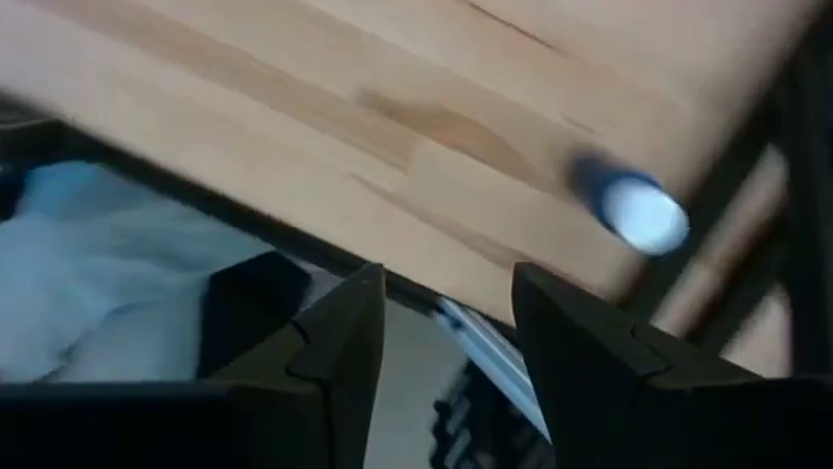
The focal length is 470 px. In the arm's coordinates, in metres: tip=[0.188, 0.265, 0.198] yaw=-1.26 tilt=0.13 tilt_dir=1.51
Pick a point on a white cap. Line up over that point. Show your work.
White cap: pixel (645, 216)
Going straight down, the gripper lands at: (470, 136)
Error right in the picture ~ 0.080 m
Error up in the picture ~ -0.018 m
Picture right, in the arm's axes = (cos(yaw), sin(yaw)) = (cos(-1.26), sin(-1.26)) = (0.306, -0.952)
Picture up, in the arm's axes = (-sin(yaw), cos(yaw)) = (0.952, 0.306)
Move = error right * picture right + error up * picture up = 0.080 * (0.306, -0.952) + (-0.018) * (0.952, 0.306) = (0.007, -0.082) m
Goal = tip + move = (0.188, 0.265) + (0.007, -0.082) = (0.195, 0.183) m
Length of the move = sqrt(0.007**2 + (-0.082)**2) = 0.082 m
Lined up to begin with (within 0.02 m)? 0.082 >= 0.02, so no
